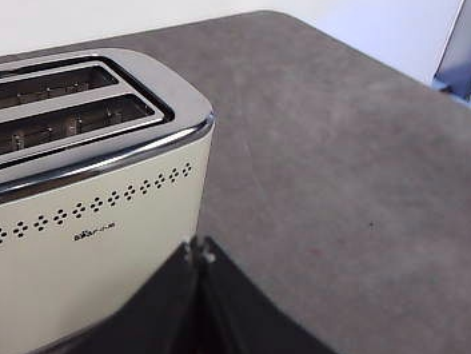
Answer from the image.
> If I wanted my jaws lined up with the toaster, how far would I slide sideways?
Left: 0.102 metres.
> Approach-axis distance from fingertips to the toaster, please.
About 0.217 metres.
